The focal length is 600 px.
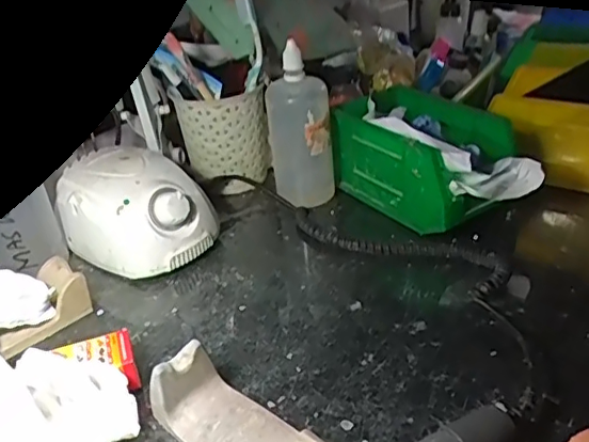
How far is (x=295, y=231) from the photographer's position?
0.57m

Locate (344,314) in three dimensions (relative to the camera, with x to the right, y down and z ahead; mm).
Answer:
(38, 72, 460)

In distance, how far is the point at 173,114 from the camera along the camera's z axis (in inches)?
25.48

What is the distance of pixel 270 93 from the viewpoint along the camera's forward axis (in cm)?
57.7

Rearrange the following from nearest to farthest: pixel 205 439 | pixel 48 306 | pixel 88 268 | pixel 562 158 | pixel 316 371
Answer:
1. pixel 205 439
2. pixel 316 371
3. pixel 48 306
4. pixel 88 268
5. pixel 562 158

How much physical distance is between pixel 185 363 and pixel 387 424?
131mm

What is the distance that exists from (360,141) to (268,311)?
202mm

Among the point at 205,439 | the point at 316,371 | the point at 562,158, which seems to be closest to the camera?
the point at 205,439

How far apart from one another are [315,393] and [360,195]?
26.2 centimetres

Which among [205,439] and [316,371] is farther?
[316,371]

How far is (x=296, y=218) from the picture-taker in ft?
1.92

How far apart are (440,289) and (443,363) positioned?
84 millimetres

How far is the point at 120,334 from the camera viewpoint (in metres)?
0.43

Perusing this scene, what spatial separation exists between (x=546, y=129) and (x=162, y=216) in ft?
1.24

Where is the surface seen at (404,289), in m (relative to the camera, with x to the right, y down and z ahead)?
(0.089, 0.055, 0.483)

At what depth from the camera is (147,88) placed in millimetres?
595

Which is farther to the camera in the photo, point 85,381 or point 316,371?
point 316,371

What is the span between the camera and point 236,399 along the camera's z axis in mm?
385

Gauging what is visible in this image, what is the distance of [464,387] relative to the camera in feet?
1.27

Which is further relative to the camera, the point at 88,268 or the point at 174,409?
the point at 88,268

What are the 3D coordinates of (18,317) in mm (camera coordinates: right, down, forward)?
(-210, 73, 456)

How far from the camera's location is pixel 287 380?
0.41 m

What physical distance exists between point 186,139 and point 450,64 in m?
0.33
